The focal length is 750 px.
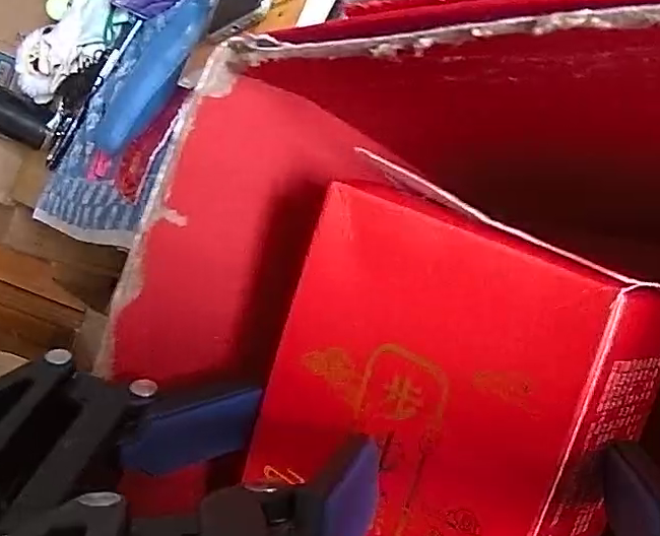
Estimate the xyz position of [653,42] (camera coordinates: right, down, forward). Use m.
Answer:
(0.050, -0.036, 0.109)

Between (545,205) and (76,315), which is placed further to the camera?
(76,315)

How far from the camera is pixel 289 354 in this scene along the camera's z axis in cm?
18.1

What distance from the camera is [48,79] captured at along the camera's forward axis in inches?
36.95

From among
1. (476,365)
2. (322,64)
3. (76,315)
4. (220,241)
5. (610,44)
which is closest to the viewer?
(610,44)

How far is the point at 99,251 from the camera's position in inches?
49.68

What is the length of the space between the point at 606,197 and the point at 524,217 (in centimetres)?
6.4

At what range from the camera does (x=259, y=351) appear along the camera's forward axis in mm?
223

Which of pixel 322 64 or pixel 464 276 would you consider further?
pixel 322 64

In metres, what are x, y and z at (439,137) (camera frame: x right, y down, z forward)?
(0.030, -0.036, 0.207)

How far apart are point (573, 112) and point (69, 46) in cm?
83.0

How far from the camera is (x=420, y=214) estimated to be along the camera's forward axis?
14.9 cm

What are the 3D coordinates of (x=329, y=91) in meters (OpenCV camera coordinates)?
(-0.001, -0.047, 0.202)

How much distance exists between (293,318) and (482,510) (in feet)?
0.225

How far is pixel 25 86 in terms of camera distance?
94.9 centimetres

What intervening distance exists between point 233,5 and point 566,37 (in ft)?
1.274

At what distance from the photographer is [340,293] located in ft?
0.545

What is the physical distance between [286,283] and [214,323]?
26 millimetres

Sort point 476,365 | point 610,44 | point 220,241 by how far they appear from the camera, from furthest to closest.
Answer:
point 220,241 > point 476,365 > point 610,44

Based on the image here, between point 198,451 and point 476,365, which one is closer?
point 476,365

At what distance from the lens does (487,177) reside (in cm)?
22.4

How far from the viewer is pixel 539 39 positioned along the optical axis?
12.3 cm

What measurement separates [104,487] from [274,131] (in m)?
0.109
